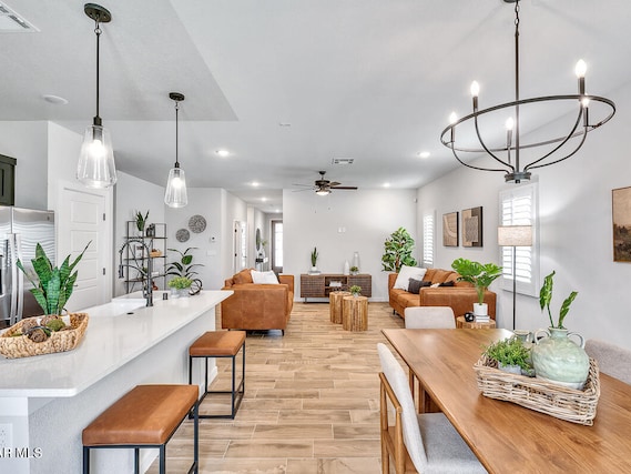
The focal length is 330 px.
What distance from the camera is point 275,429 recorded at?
99.1 inches

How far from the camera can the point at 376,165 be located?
553 cm

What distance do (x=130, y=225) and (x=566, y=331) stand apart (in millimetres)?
6920

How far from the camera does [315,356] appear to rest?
13.3 feet

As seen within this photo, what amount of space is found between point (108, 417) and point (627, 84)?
13.6ft

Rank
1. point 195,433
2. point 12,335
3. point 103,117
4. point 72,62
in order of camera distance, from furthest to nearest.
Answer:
point 103,117, point 72,62, point 195,433, point 12,335

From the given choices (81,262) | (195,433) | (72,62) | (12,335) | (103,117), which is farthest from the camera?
(81,262)

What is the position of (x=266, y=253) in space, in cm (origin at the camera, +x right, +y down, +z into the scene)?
(-205, 71, 1395)

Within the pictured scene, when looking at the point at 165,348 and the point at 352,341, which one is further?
the point at 352,341

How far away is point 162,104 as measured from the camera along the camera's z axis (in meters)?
3.09

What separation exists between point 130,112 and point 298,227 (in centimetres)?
489

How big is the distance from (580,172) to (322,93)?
2549mm

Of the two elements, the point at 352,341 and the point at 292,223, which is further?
the point at 292,223

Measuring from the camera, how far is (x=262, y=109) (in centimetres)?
317

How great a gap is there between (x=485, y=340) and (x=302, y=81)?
2.28 meters

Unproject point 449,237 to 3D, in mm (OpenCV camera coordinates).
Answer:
(2462, 2, 6017)

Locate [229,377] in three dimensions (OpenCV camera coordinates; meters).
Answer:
(-0.91, 1.48, 3.48)

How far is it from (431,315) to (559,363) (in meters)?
1.45

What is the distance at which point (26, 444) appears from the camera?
1266mm

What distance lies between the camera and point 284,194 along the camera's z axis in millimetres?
7800

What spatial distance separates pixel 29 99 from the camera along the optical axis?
302 cm

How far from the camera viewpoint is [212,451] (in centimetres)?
226
